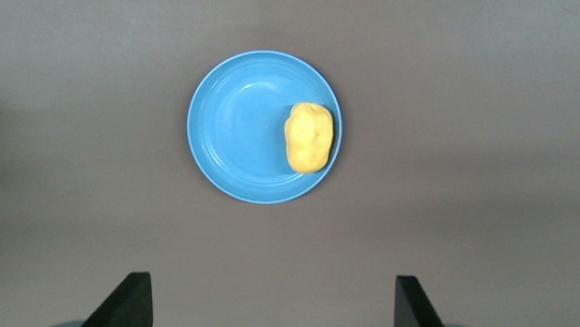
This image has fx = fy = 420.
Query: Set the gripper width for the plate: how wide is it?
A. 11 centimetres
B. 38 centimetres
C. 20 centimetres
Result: C. 20 centimetres
